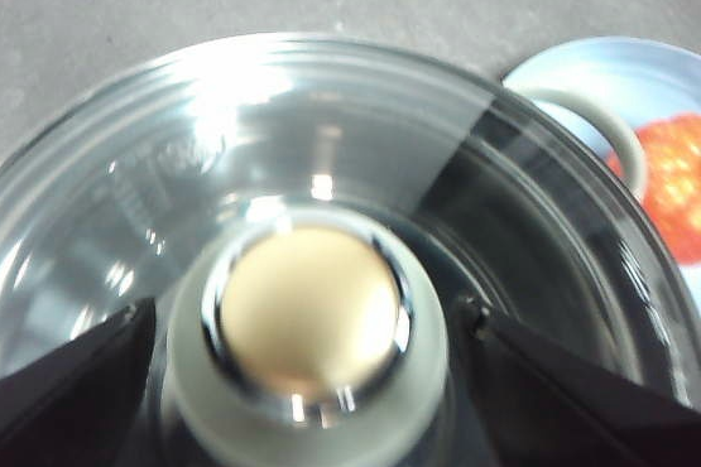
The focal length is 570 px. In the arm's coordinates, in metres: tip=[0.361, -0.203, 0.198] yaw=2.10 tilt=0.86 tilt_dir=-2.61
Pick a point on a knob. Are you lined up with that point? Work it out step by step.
Knob: pixel (310, 331)
Spot straight below the gripper: (305, 313)
Offset right in the picture ~ 0.001 m
Offset up in the picture ~ -0.006 m
Picture right, in the arm's axes = (cos(yaw), sin(yaw)) = (cos(2.10), sin(2.10)) = (-0.505, 0.863)
Picture up, in the arm's axes = (-sin(yaw), cos(yaw)) = (-0.863, -0.505)
Move = offset right * picture right + offset up * picture up = 0.001 * (-0.505, 0.863) + (-0.006) * (-0.863, -0.505) = (0.005, 0.004) m
Target = tip + move = (0.361, -0.203) + (0.005, 0.004) = (0.366, -0.199) m
Distance to move = sqrt(0.005**2 + 0.004**2) = 0.006 m
Lined up (within 0.02 m)? 0.006 < 0.02, so yes
